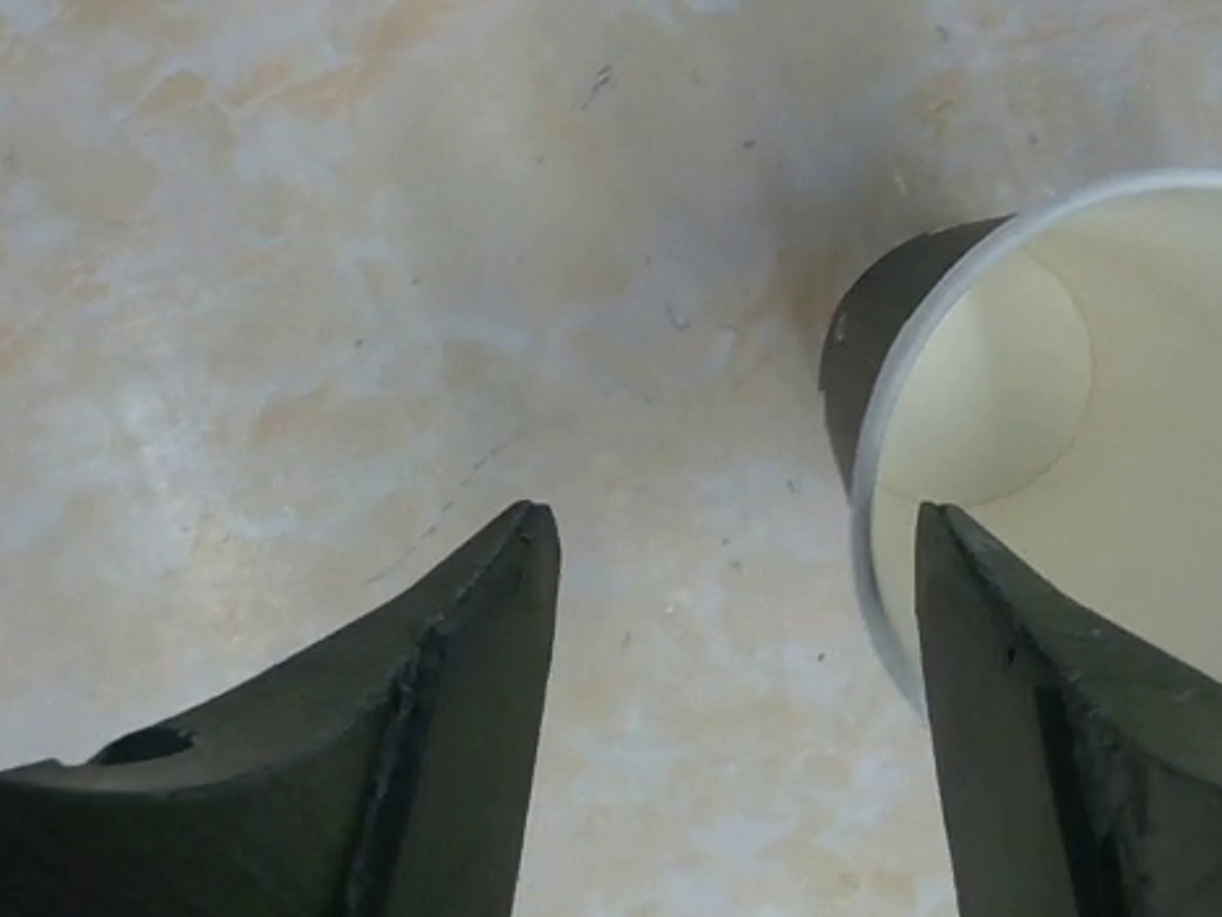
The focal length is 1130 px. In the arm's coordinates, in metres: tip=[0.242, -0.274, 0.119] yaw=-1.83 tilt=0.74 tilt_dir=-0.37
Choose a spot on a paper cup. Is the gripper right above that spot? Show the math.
Paper cup: at (1147, 366)
Where the gripper would land: (684, 416)
Offset right in the picture ~ 0.090 m
Offset up in the picture ~ 0.015 m
Picture right, in the arm's axes = (cos(yaw), sin(yaw)) = (cos(-1.83), sin(-1.83)) = (-0.256, -0.967)
Picture up, in the arm's axes = (-sin(yaw), cos(yaw)) = (0.967, -0.256)
Move = offset right * picture right + offset up * picture up = 0.090 * (-0.256, -0.967) + 0.015 * (0.967, -0.256) = (-0.009, -0.091) m
Goal = tip + move = (0.242, -0.274) + (-0.009, -0.091) = (0.233, -0.365) m
Distance to move = sqrt((-0.009)**2 + (-0.091)**2) = 0.091 m
Lined up (within 0.02 m)? 0.091 >= 0.02, so no
